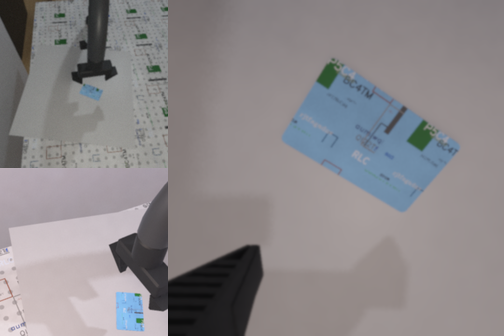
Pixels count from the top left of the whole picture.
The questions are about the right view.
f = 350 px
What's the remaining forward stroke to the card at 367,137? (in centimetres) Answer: About 9.0 centimetres.
